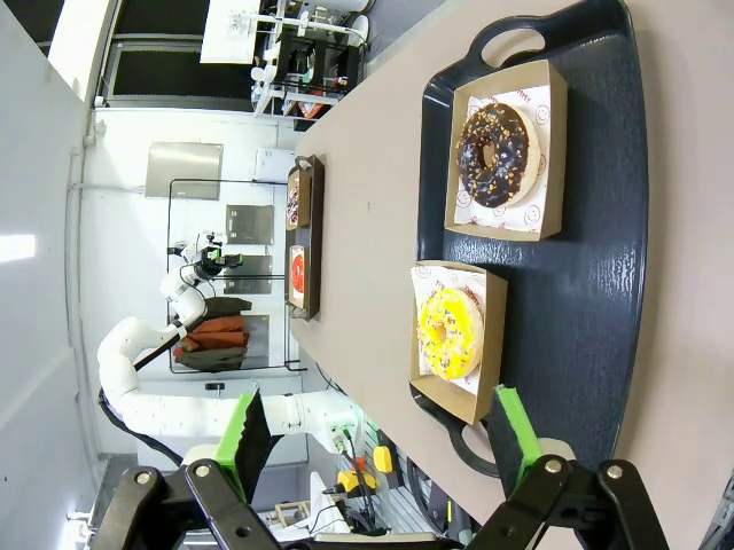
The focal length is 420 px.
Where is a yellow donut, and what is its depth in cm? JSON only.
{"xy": [452, 325], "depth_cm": 39.7}
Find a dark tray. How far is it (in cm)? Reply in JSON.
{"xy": [575, 281], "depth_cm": 29.8}
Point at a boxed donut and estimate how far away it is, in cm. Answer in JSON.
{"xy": [508, 131], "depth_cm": 31.6}
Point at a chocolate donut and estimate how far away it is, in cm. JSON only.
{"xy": [498, 180], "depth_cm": 33.4}
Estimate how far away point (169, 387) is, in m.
4.09
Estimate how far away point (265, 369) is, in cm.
443.8
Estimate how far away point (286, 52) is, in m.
2.85
